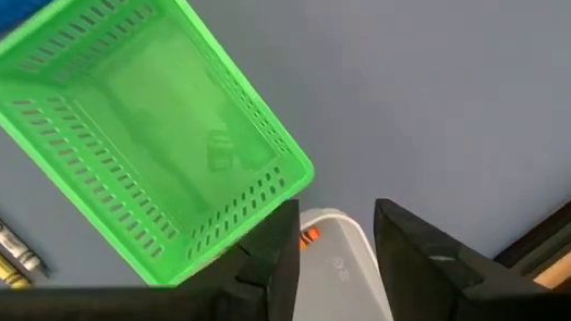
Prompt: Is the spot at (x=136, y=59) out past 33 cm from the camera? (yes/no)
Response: No.

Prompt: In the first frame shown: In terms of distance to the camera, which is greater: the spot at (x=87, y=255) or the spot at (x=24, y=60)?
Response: The spot at (x=87, y=255).

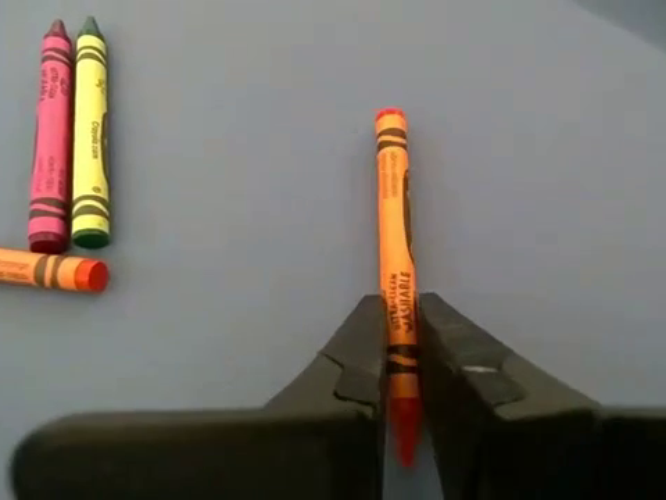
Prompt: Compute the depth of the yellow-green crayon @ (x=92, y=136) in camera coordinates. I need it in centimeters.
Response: About 13.1 cm.

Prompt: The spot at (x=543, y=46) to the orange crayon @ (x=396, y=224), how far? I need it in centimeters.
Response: About 8.5 cm.

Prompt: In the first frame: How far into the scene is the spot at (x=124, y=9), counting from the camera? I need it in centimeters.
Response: About 21.0 cm.

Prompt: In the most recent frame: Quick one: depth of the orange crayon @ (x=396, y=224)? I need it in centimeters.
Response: About 10.9 cm.

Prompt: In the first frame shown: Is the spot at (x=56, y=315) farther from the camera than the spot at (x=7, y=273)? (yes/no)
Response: No.

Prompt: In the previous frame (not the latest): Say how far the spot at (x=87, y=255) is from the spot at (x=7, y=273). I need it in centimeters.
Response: About 5.0 cm.

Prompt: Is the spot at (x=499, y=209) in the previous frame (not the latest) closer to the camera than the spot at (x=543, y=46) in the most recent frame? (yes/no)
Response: No.

